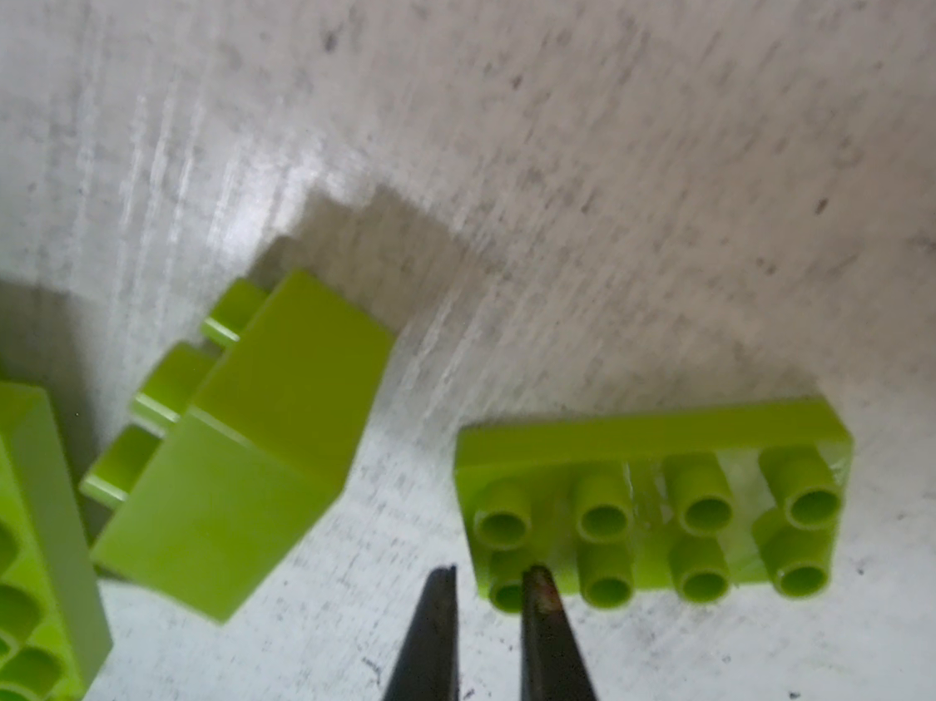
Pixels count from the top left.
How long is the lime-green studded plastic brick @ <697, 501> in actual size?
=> Approx. 62 millimetres.
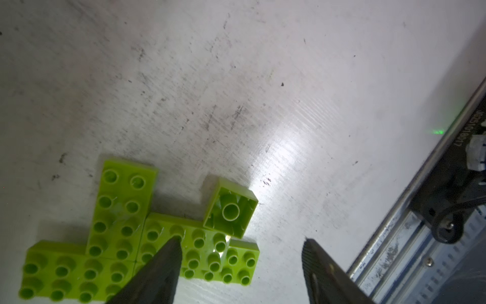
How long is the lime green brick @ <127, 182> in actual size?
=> Approx. 65 millimetres.
